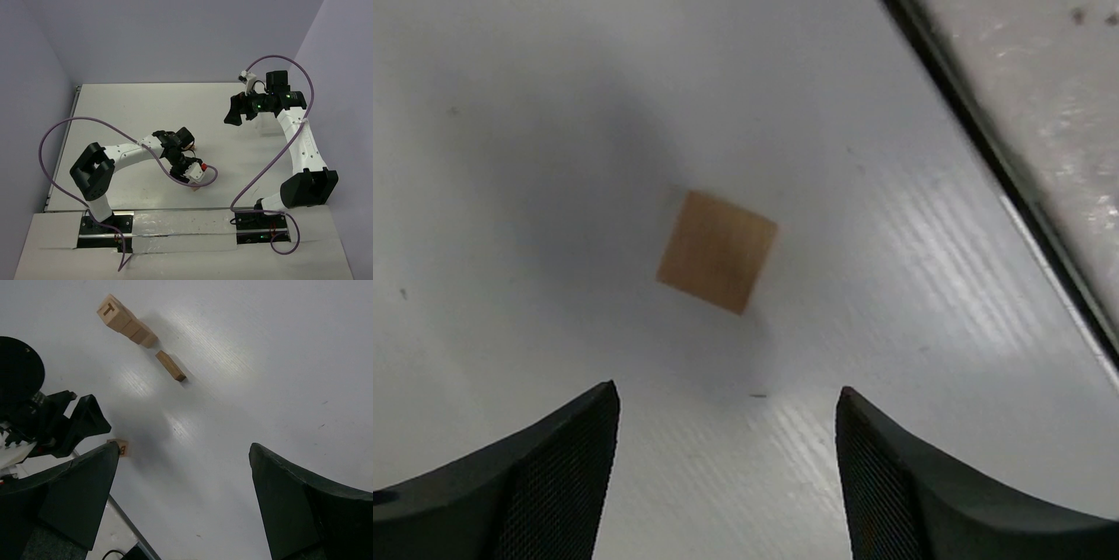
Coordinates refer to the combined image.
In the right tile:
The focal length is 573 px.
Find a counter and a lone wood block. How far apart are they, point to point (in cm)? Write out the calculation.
Counter: pixel (459, 196), depth ~ 20.1 cm
Lone wood block: pixel (717, 253), depth ~ 20.3 cm
Offset across the image ~ 9.4 cm
Depth offset = 20.3 - 20.1 = 0.2 cm
Distance = sqrt(offset across the image**2 + depth offset**2) = sqrt(9.4**2 + 0.2**2) = 9.4 cm
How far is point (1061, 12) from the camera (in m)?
0.18
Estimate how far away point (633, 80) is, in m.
0.19
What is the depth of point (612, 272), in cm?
20.6
